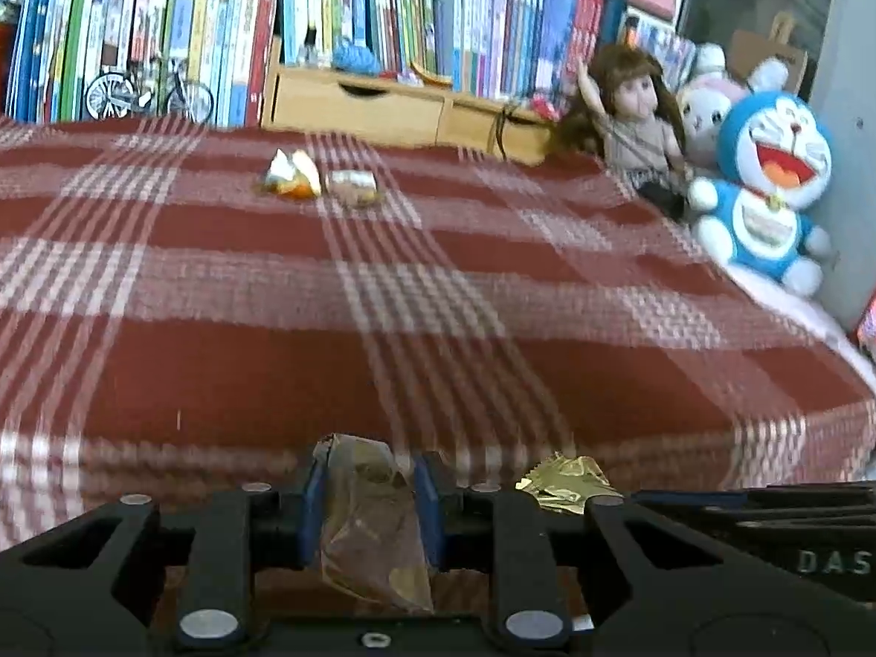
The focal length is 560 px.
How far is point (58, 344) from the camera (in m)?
0.221
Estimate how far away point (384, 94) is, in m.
0.713
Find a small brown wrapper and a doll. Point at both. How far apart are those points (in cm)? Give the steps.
Small brown wrapper: at (355, 189), depth ≈ 44.8 cm
Doll: at (632, 114), depth ≈ 67.3 cm
Gap across the image ≈ 41.7 cm
Depth gap = 67.3 - 44.8 = 22.5 cm
Straight-line distance = √(gap across the image² + depth gap²) = √(41.7² + 22.5²) = 47.4 cm
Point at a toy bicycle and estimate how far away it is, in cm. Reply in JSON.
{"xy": [149, 92], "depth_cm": 64.5}
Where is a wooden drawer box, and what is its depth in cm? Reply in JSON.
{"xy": [364, 99], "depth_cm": 70.8}
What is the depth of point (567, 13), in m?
0.720
